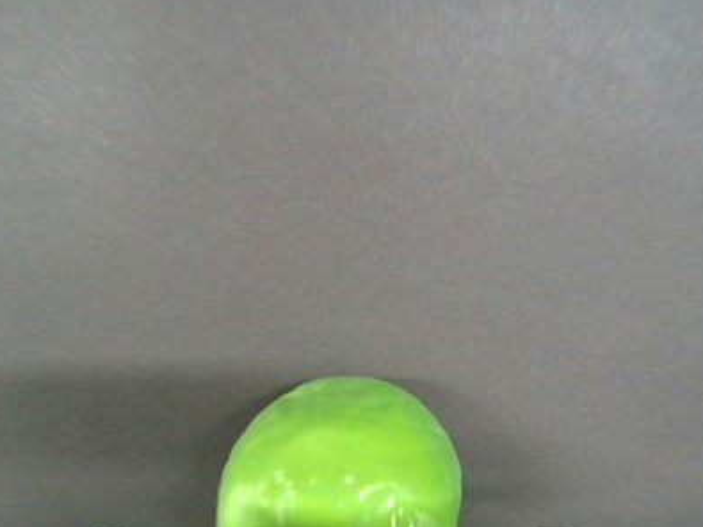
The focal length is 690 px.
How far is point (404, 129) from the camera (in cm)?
22.9
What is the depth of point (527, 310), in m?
0.235
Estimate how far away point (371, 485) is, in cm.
17.1
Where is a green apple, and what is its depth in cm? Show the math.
Pixel: (342, 481)
Opposite edges: (218, 515), (456, 515)
Span in pixels = 456 - 218 = 238 px
Real span ≈ 6.3 cm
Depth = focal length · real span / span in pixels = 690 · 6.3 / 238 = 18.3 cm
